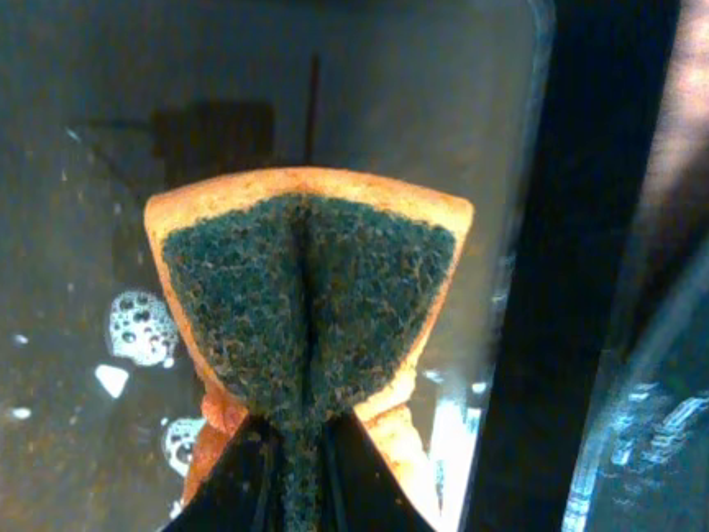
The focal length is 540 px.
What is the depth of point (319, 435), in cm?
8.1
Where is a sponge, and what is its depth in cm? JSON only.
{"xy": [307, 253], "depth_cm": 9.2}
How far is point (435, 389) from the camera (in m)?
0.159
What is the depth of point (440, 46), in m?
0.140
